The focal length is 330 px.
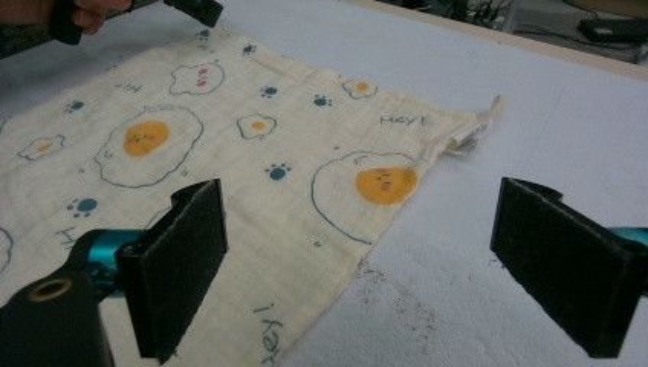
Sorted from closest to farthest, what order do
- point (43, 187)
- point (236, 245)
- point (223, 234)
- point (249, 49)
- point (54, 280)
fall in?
point (54, 280), point (223, 234), point (236, 245), point (43, 187), point (249, 49)

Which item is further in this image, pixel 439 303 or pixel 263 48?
pixel 263 48

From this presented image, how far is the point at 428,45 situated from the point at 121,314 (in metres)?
0.33

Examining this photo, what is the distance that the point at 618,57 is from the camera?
1.55 meters

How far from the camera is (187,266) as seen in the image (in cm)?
7.8

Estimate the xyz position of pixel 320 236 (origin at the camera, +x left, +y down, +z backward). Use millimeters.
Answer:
(2, 29, -184)

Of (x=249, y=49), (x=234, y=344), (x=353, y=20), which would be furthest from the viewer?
(x=353, y=20)

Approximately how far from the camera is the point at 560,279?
73mm

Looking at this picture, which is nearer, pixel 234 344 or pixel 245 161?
pixel 234 344

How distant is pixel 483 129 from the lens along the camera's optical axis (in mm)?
238

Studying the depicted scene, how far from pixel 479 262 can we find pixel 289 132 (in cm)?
15.0

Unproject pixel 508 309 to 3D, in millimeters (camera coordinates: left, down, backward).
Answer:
(-86, 59, -154)

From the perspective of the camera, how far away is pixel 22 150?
24.1cm

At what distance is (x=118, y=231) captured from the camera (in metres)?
0.08

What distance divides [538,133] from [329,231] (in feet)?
0.56

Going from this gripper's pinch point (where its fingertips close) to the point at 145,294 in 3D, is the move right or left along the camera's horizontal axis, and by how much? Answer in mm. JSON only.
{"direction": "left", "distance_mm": 42}

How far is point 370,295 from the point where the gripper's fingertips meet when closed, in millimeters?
69

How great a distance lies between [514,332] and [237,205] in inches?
6.13

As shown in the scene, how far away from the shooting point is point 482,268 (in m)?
0.17

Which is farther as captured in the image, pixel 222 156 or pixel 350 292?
pixel 222 156

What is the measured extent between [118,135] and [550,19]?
2312 mm

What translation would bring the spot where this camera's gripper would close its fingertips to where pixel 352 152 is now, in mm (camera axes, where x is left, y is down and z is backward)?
(-11, -28, -116)

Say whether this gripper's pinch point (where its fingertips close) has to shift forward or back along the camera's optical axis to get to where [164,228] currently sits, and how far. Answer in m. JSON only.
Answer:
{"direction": "back", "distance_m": 0.041}

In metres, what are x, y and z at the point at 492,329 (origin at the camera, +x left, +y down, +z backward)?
(-0.076, 0.066, -0.148)

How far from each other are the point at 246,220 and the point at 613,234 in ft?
0.53

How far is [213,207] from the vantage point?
0.10m

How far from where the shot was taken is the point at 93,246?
0.07m
